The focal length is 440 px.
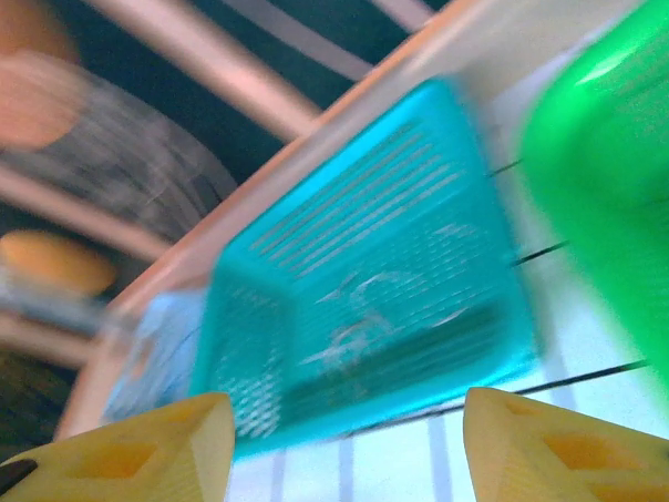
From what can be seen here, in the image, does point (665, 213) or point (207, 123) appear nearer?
point (665, 213)

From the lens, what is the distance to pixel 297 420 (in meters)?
0.455

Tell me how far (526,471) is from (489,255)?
1.048ft

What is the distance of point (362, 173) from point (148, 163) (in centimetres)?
28.4

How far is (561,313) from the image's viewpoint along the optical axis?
0.307 meters

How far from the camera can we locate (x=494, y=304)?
13.48 inches

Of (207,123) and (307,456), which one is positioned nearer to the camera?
(307,456)

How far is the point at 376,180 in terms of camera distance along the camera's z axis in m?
0.436

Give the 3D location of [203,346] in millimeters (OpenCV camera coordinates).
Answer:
(-140, 102, 467)

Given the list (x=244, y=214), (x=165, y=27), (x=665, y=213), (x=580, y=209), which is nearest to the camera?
(x=580, y=209)

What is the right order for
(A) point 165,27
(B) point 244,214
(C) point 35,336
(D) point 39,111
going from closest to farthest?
(A) point 165,27 → (D) point 39,111 → (B) point 244,214 → (C) point 35,336

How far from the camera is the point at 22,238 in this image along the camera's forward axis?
2.224ft

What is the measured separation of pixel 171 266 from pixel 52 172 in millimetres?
229

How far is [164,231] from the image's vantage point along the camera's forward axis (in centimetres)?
65.3

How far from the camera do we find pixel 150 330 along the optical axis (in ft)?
2.385

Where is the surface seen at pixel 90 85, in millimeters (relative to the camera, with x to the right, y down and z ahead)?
(-257, -173, 457)

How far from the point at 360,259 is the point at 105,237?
1.387ft

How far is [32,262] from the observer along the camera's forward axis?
28.83 inches

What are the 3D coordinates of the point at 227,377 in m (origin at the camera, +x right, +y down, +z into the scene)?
(-0.113, 0.133, 0.460)

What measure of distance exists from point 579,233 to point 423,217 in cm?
22.8

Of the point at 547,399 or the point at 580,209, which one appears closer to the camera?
the point at 580,209

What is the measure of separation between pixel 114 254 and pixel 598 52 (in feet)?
2.280

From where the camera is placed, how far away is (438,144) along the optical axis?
1.309 ft
